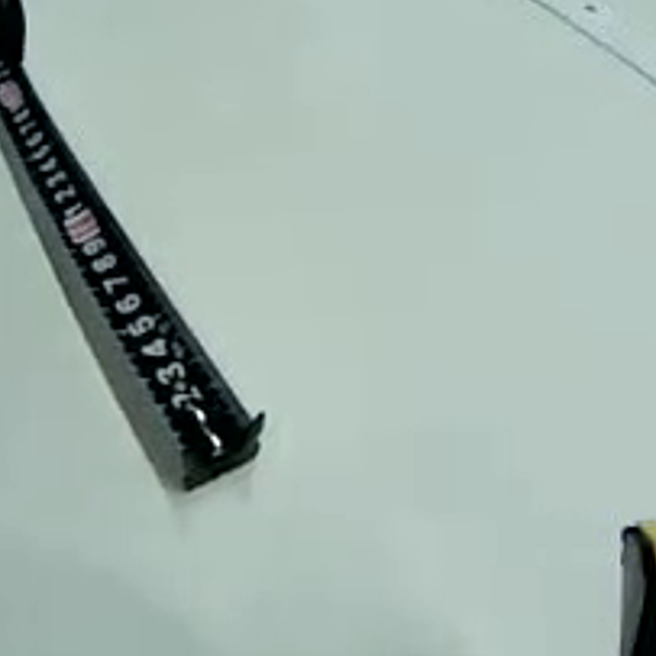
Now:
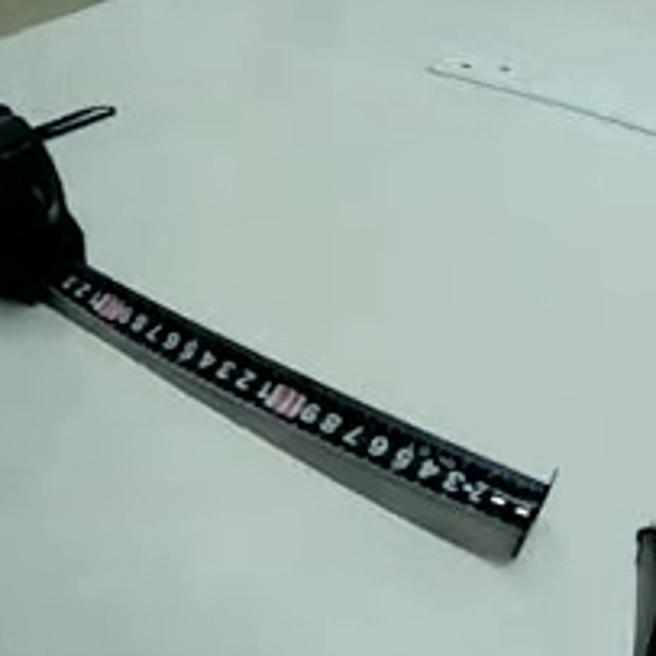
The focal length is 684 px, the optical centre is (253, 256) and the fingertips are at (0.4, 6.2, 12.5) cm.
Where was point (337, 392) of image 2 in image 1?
[126, 237]
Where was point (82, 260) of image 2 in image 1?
[18, 49]
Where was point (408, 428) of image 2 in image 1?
[164, 299]
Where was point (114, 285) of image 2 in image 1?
[22, 78]
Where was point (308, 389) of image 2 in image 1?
[106, 223]
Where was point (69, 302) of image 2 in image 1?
out of view
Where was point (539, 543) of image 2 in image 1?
[228, 493]
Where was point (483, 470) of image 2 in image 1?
[204, 375]
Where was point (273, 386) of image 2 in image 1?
[81, 208]
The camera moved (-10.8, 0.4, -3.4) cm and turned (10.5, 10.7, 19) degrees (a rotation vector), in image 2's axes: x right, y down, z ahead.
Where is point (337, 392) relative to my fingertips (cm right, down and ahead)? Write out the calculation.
Same point in image 1: (126, 237)
Lens distortion: small
With the camera's turn undone = (126, 237) rotated by (-10.5, -10.7, -19) degrees = (8, 432)
Shift in x = 8 - 337 = -329 px
Pixels from centre = 8 - 253 = -245 px
Depth = (focal length · move right - pixels from centre · move ahead) / shift = (684 · (-10.8) - (-245) · (-3.4)) / (-329) = (-7387.2 - 833) / (-329) = -8220.2 / (-329) = 25.0 cm
Right of the camera = (x - centre x) · depth / focal length = (337 - 253) · 25.0 / 684 = 3.1 cm
Down from the camera = (y - centre y) · depth / focal length = (392 - 256) · 25.0 / 684 = 5.0 cm
From the fingertips = (right, down, depth) - fingertips = (3.1, 5.0, 25.0) - (0.4, 6.2, 12.5) = (2.7, -1.2, 12.5) cm
Is that point where the fingertips would close? no
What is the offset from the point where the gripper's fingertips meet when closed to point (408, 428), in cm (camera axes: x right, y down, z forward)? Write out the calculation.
Same point in image 1: (164, 299)
Lens distortion: small
With the camera's turn undone = (164, 299) rotated by (-10.5, -10.7, -19) degrees = (68, 482)
Shift in x = 68 - 408 = -340 px
Pixels from centre = 68 - 253 = -185 px
Depth = (focal length · move right - pixels from centre · move ahead) / shift = (684 · (-10.8) - (-185) · (-3.4)) / (-340) = (-7387.2 - 629) / (-340) = -8016.2 / (-340) = 23.6 cm
Right of the camera ≈ 5.6 cm
Down from the camera ≈ 6.2 cm
From the fingertips = (right, down, depth) - fingertips = (5.6, 6.2, 23.6) - (0.4, 6.2, 12.5) = (5.2, 0.0, 11.1) cm
Is that point where the fingertips would close? no
